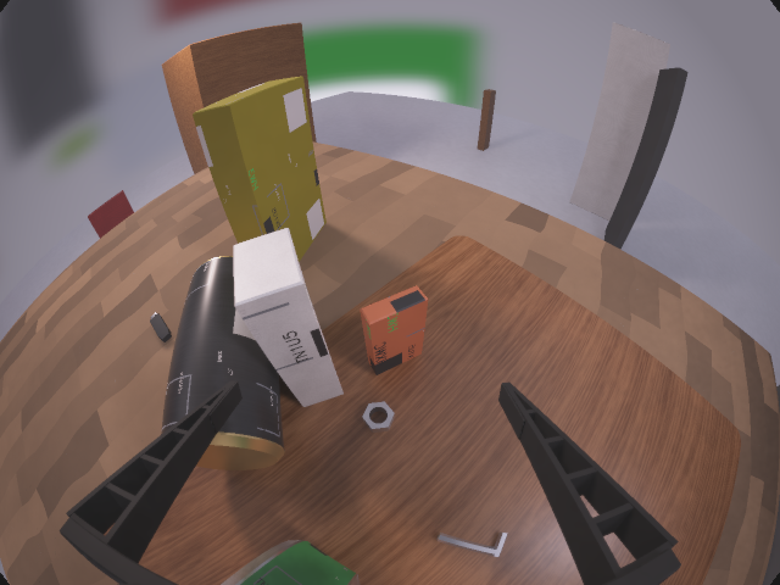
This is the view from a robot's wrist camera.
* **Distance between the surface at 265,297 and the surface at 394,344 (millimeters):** 88
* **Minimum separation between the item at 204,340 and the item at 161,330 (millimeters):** 50
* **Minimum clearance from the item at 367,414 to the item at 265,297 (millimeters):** 19
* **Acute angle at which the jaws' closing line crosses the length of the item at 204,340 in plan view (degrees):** 77
